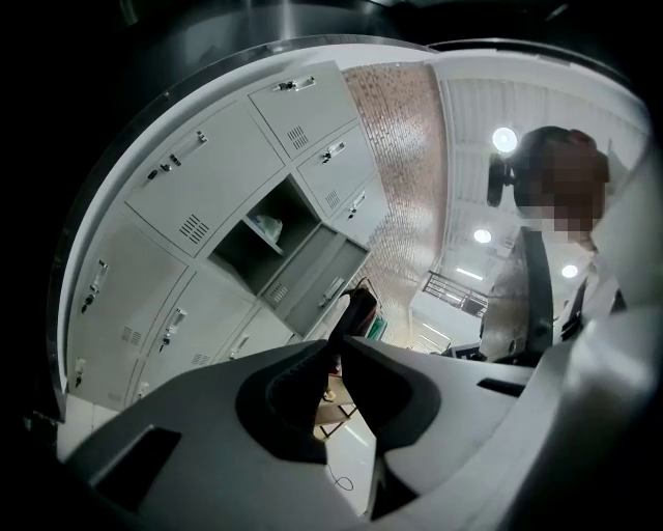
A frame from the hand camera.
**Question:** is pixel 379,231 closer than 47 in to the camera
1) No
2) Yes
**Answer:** 1

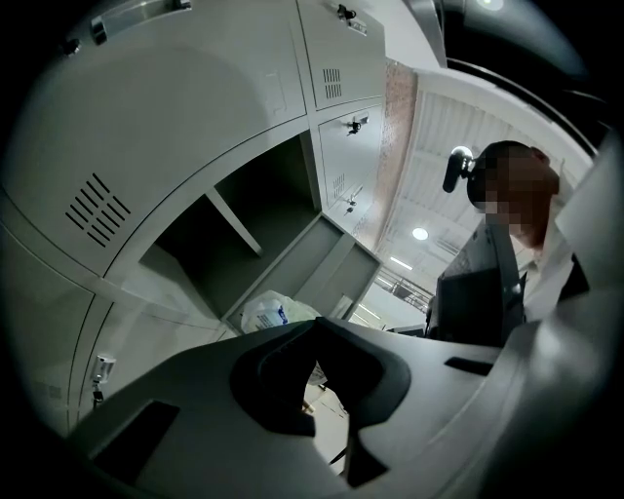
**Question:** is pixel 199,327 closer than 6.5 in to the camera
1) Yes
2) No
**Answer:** 2

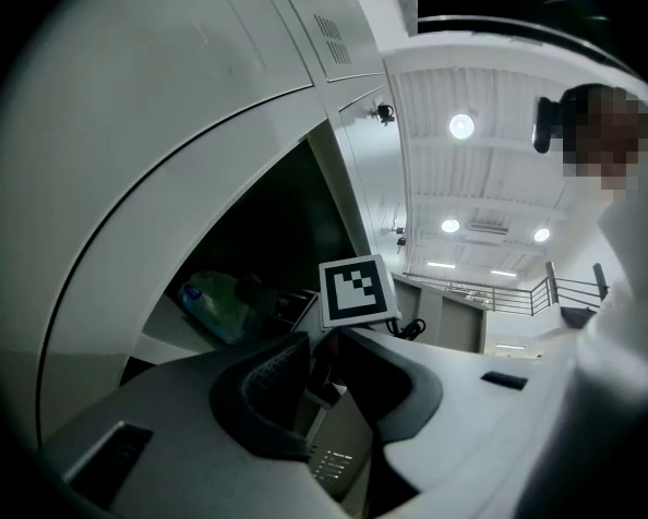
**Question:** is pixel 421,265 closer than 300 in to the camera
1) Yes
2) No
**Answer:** 1

